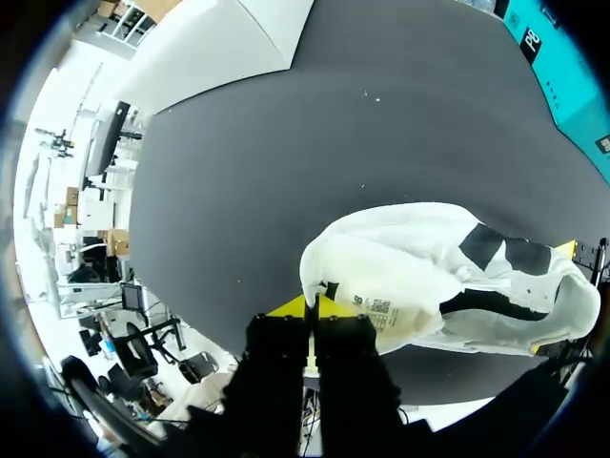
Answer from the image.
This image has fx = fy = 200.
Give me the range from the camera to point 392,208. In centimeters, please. 13.8
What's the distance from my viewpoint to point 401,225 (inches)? 5.2
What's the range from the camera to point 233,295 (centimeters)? 22.8
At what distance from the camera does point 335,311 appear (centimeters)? 9.6
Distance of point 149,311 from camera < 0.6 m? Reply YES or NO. NO
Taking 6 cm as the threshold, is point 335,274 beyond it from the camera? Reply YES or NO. YES
